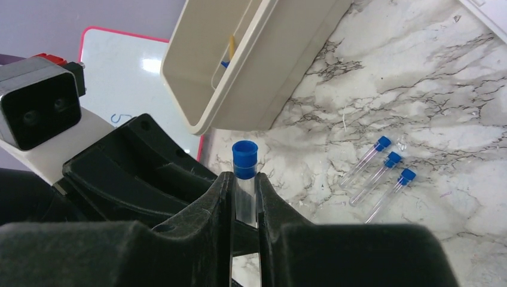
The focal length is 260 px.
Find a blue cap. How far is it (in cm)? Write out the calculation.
Location: (245, 147)
Edges: (245, 140), (245, 179)
Size in the image = 179 - 140 = 39 px
True size: about 2.0 cm
Depth = focal length * true size / size in the image = 260 * 2.0 / 39 = 13.3 cm
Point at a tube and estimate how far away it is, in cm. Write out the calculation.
Location: (377, 177)
Edges: (353, 205), (397, 154)
Size in the image = sqrt((397 - 353)^2 + (205 - 154)^2) = 67 px
True size: about 8.4 cm
Depth = focal length * true size / size in the image = 260 * 8.4 / 67 = 32.6 cm
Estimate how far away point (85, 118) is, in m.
0.180
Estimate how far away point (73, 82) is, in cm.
15.9
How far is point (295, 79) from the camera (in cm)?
40.1
